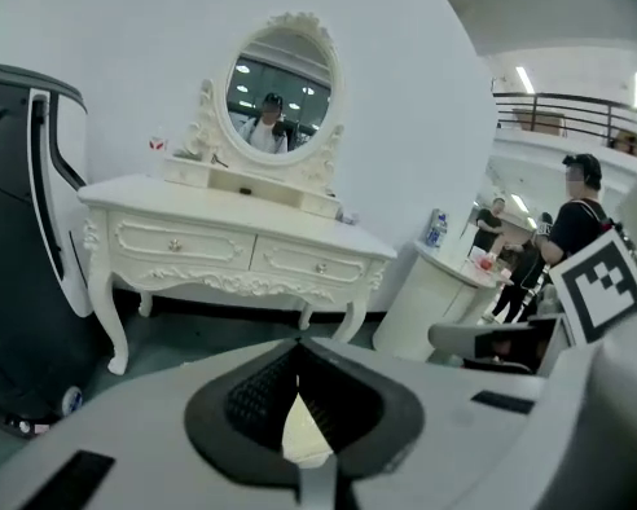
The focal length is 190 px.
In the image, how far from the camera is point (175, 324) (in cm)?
86.0

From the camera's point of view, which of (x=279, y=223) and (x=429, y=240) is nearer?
(x=279, y=223)

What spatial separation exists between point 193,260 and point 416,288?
111.6 centimetres

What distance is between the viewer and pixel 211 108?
0.55m

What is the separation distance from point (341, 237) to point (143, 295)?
100.9 cm

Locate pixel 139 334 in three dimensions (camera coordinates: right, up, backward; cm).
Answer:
(-86.7, -41.5, -69.5)

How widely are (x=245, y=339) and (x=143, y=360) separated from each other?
0.53 meters

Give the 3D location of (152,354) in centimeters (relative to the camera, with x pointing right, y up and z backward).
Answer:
(-74.9, -47.8, -66.1)

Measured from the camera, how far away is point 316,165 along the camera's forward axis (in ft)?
2.66

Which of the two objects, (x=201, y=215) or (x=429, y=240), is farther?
(x=429, y=240)

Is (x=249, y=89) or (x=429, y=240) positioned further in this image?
(x=429, y=240)

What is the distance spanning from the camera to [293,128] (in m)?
0.74

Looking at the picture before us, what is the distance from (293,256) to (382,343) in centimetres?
104.6

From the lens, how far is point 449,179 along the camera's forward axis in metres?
1.17

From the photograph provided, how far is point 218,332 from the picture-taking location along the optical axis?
3.149 ft

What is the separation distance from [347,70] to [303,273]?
89.5cm

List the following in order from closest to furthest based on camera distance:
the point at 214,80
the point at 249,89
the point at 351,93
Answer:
the point at 214,80 < the point at 249,89 < the point at 351,93

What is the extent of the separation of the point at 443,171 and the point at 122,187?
1594 mm

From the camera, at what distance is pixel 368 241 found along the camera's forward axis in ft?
2.29

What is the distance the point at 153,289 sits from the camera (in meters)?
0.42

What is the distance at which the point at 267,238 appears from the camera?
0.50 metres

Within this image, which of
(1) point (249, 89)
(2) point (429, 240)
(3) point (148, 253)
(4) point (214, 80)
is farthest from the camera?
(2) point (429, 240)

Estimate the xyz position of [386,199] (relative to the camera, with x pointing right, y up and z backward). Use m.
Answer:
(0.380, 0.300, -1.046)
